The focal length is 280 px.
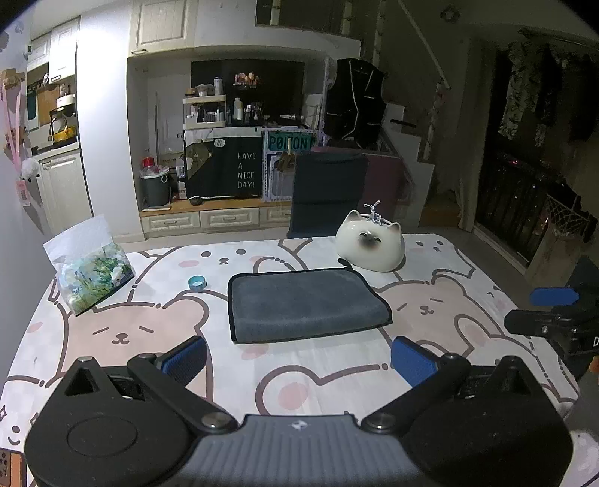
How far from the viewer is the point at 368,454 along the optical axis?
48mm

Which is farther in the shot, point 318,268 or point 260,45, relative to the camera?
point 260,45

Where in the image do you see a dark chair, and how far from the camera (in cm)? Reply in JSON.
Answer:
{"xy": [328, 195], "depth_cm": 137.2}

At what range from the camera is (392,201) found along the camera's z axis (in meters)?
2.205

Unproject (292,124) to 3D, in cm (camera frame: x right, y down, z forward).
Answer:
(-4.3, -124.5, 211.1)

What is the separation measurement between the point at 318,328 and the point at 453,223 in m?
2.956

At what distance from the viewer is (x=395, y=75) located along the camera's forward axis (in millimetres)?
1766

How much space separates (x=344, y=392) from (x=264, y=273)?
317 millimetres

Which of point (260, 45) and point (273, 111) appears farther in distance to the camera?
point (273, 111)

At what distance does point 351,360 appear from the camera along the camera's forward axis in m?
0.455

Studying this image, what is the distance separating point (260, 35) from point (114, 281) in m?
1.867

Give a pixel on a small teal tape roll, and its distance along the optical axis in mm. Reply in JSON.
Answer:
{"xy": [197, 282], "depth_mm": 573}

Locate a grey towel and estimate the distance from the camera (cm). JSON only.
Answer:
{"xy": [305, 304], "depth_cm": 54.2}

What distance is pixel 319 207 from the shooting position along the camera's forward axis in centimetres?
140.2

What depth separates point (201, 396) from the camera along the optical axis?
374mm

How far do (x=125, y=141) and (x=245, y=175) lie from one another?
3.321ft

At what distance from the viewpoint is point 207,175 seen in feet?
6.700

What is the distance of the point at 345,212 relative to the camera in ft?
4.813

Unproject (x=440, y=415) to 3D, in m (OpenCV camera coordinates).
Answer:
(0.035, 0.035, 0.056)

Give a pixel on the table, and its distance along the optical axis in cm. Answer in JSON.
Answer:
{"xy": [150, 326], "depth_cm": 46.9}

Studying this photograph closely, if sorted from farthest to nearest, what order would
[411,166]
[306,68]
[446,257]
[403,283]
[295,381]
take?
[411,166] → [306,68] → [446,257] → [403,283] → [295,381]

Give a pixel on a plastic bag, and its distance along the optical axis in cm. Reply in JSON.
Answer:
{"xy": [90, 270], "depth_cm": 47.4}
